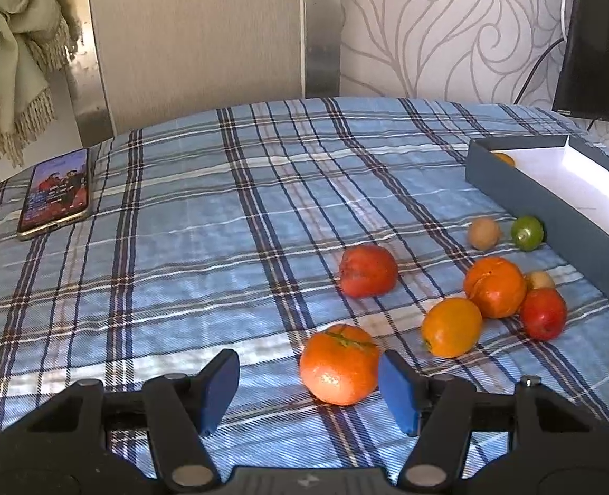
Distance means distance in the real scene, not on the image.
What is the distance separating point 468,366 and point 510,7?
2.321 feet

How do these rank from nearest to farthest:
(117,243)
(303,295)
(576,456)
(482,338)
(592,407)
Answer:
(576,456), (592,407), (482,338), (303,295), (117,243)

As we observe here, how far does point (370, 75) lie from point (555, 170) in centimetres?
35.5

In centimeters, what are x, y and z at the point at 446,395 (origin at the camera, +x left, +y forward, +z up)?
(-3.5, 8.7, -3.6)

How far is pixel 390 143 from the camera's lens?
0.419 metres

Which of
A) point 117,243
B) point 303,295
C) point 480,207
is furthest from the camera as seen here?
point 480,207

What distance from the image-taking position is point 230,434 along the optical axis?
165 mm

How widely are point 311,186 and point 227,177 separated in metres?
0.079

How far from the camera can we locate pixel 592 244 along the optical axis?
229 millimetres

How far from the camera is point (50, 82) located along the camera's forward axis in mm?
431

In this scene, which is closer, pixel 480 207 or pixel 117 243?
pixel 117 243

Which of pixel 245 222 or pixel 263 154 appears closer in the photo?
pixel 245 222

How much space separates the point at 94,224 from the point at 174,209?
7.3 centimetres

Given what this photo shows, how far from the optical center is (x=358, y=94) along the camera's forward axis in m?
0.632

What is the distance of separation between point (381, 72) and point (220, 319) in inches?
21.51

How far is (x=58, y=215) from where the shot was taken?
310 mm

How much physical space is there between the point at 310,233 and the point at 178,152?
198 mm

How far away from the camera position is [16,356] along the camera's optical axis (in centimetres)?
19.5

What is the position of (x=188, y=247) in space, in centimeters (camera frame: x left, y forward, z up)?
(8.4, 27.8, 0.0)

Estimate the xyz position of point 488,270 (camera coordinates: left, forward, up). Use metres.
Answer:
(-0.110, 0.217, -0.013)

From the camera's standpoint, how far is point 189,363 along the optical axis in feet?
0.655

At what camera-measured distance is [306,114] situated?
445 mm

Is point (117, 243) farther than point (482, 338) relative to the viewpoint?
Yes
